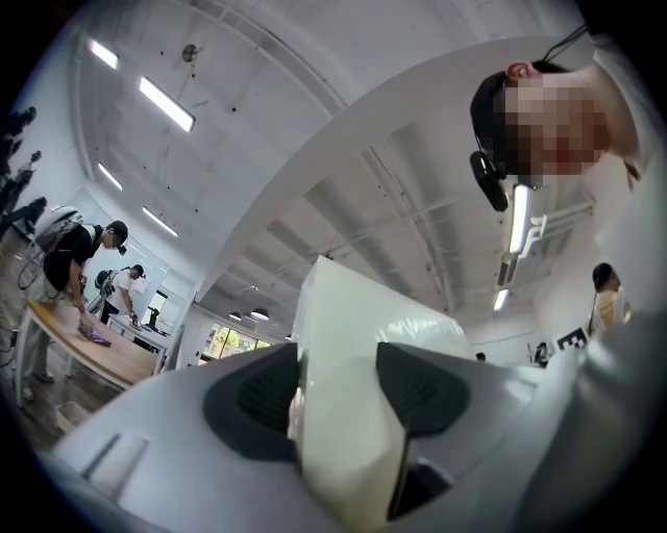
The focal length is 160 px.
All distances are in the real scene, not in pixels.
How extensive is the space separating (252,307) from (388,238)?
631.0 centimetres

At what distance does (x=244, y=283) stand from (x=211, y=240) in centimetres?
177.7

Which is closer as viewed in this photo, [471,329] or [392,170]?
[392,170]

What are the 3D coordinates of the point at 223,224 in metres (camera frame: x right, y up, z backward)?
(-2.767, 1.024, -3.301)

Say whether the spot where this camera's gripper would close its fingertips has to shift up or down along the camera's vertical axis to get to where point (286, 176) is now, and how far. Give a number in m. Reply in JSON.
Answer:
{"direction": "up", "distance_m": 0.579}

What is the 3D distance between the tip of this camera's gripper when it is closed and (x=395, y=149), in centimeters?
215.8

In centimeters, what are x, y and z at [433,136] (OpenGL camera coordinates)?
(112.3, 151.8, -136.2)

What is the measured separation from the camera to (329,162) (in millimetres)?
735

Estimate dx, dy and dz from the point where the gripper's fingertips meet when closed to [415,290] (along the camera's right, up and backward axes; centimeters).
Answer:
(229.7, -68.0, -422.5)

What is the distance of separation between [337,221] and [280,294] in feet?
12.483

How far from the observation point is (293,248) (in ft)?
11.584

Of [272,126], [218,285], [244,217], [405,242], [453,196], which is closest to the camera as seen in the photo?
[244,217]

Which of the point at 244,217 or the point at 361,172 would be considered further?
the point at 361,172

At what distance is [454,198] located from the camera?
6.193 ft

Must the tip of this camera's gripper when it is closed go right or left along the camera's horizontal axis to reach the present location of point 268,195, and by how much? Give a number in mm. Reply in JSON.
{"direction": "left", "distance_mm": 462}

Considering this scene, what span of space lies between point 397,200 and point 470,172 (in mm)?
1105

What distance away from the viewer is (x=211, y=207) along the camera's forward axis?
2925mm

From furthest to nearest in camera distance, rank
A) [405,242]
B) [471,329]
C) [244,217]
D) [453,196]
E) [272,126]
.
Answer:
1. [471,329]
2. [405,242]
3. [453,196]
4. [272,126]
5. [244,217]

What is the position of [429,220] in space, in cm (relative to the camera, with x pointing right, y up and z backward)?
(150.1, 74.6, -228.3)

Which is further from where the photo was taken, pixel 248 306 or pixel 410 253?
pixel 248 306

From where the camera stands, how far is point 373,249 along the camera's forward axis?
10.655ft

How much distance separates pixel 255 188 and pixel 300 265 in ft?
7.519

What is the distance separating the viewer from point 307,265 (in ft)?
13.696

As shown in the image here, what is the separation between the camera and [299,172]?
0.798 metres

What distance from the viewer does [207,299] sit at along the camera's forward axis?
5244 mm

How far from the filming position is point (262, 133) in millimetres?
1676

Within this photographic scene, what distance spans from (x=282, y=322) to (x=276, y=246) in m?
4.590
